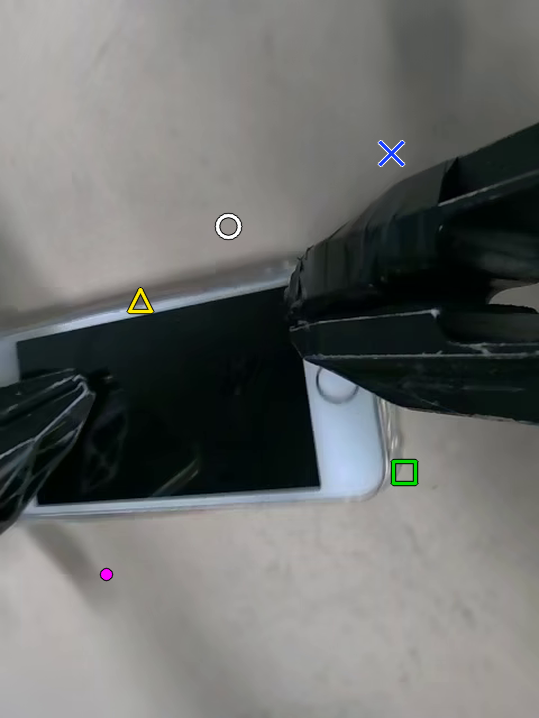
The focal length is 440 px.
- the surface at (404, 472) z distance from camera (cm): 10
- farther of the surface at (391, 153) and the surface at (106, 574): surface at (106, 574)
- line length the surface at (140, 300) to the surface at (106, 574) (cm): 8
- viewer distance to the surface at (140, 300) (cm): 11
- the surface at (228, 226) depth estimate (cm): 11
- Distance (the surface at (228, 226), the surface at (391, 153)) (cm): 4
